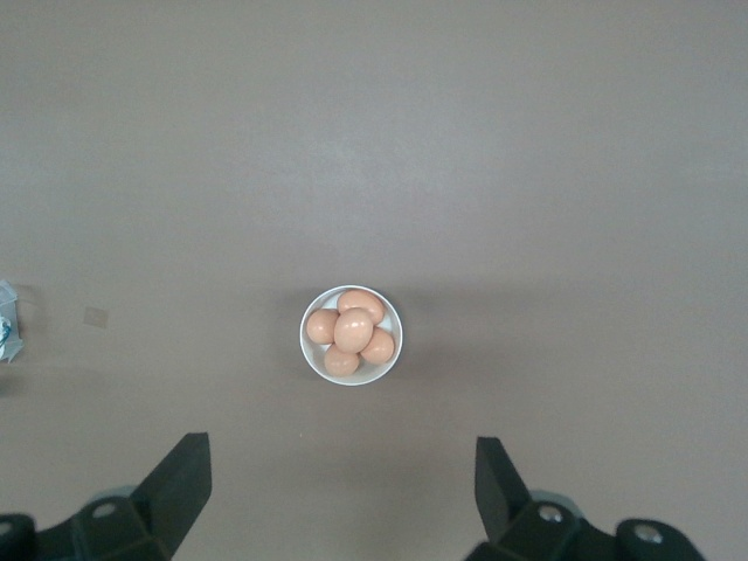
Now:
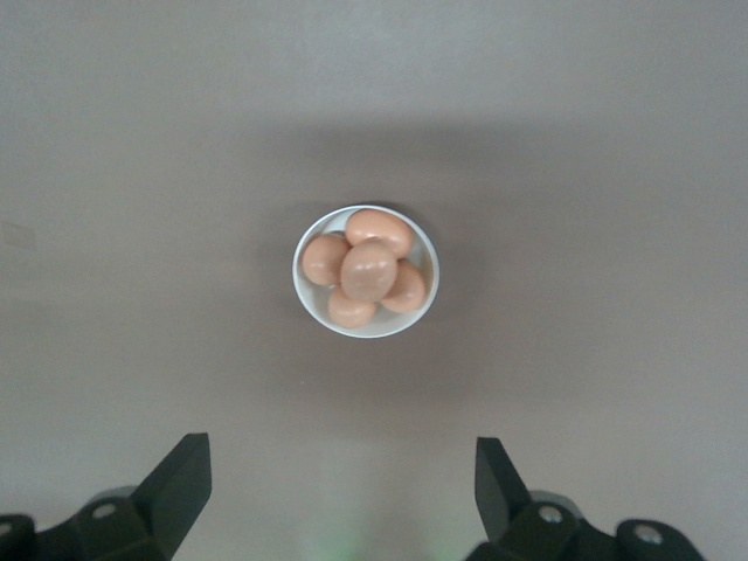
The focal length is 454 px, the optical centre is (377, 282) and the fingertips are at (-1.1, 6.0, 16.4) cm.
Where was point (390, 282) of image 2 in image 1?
[369, 337]
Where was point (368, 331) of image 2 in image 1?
[353, 379]
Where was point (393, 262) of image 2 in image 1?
[370, 324]
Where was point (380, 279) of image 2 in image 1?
[361, 334]
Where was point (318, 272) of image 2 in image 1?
[317, 333]
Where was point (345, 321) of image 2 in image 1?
[336, 371]
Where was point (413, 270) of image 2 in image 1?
[385, 333]
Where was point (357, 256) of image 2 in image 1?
[345, 318]
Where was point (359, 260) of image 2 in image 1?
[347, 320]
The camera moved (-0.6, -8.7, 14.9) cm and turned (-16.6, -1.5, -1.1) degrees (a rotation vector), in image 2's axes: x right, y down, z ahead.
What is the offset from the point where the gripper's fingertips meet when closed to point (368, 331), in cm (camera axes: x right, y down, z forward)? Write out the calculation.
Match in image 1: (353, 379)
Lens distortion: small
Corrected for the turn = (353, 379) rotated by (16.6, 1.5, 1.1) degrees = (365, 246)
Shift in y = 246 - 331 = -85 px
Pixels from centre = 246 - 282 = -36 px
Depth = (focal length * move down - pixels from centre * move ahead) / shift = (454 * (-8.7) - (-36) * 14.9) / (-85) = (-3949.8 - (-536.4)) / (-85) = -3413.4 / (-85) = 40.2 cm
Right of the camera = (x - centre x) * depth / focal length = (368 - 377) * 40.2 / 454 = -0.8 cm
Down from the camera = (y - centre y) * depth / focal length = (331 - 282) * 40.2 / 454 = 4.3 cm
Offset = (right, down, depth) - fingertips = (-0.8, 4.3, 40.2) - (-1.1, 6.0, 16.4) = (0.3, -1.7, 23.8) cm
Between the fingers? no
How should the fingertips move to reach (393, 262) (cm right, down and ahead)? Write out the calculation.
Match in image 1: (370, 324)
Lens distortion: small
Corrected for the turn = (370, 324) rotated by (16.6, 1.5, 1.1) degrees = (382, 191)
Shift in y = 191 - 262 = -71 px
Pixels from centre = 191 - 282 = -91 px
Depth = (focal length * move down - pixels from centre * move ahead) / shift = (454 * (-8.7) - (-91) * 14.9) / (-71) = (-3949.8 - (-1355.9)) / (-71) = -2593.9 / (-71) = 36.5 cm
Right of the camera = (x - centre x) * depth / focal length = (393 - 377) * 36.5 / 454 = 1.3 cm
Down from the camera = (y - centre y) * depth / focal length = (262 - 282) * 36.5 / 454 = -1.6 cm
Offset = (right, down, depth) - fingertips = (1.3, -1.6, 36.5) - (-1.1, 6.0, 16.4) = (2.4, -7.6, 20.1) cm
Between the fingers? no
